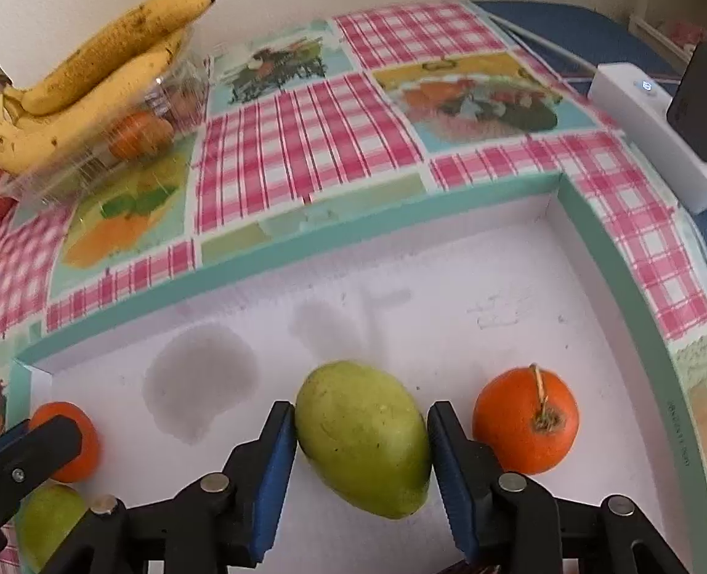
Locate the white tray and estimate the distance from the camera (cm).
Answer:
(595, 237), 12.7 cm

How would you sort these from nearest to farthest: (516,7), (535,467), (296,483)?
1. (535,467)
2. (296,483)
3. (516,7)

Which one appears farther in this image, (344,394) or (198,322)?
(198,322)

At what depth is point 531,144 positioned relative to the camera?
17.6 centimetres

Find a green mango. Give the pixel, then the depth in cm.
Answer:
(364, 446), 9.0 cm

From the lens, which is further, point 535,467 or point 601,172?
point 601,172

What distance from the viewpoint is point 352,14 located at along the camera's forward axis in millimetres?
299

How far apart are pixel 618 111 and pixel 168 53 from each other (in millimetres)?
310

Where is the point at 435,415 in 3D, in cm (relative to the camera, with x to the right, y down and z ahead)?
(2.4, 3.7, 10.3)

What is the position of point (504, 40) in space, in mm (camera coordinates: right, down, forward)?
(125, -210, 251)

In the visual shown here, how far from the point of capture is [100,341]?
156 millimetres

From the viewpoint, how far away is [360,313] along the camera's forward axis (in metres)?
0.15

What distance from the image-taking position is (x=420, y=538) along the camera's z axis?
0.11m

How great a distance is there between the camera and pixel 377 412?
94 mm

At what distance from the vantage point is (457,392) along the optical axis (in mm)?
132

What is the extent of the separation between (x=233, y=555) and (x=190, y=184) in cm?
20.1

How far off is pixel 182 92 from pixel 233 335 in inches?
6.98

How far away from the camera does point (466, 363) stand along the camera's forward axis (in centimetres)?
13.6

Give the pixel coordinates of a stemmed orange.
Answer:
[526, 429]

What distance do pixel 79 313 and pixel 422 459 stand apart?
0.20 metres
